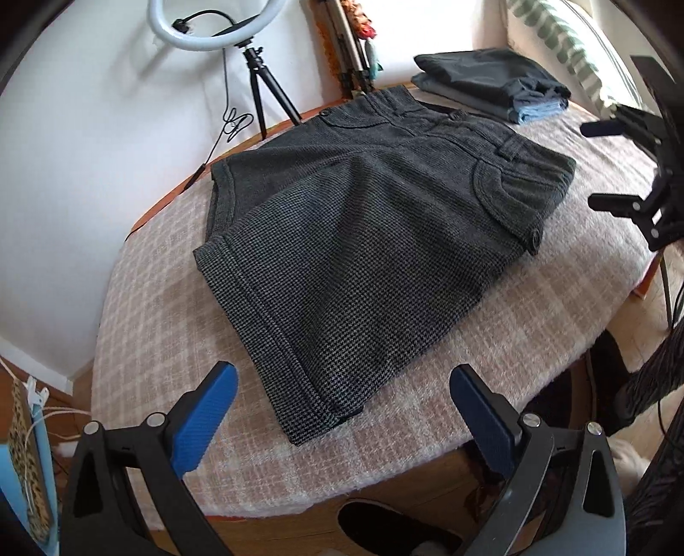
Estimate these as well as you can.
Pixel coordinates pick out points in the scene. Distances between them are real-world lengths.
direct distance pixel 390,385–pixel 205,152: 623 mm
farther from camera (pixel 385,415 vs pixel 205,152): Pixel 205,152
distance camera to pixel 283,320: 201 mm
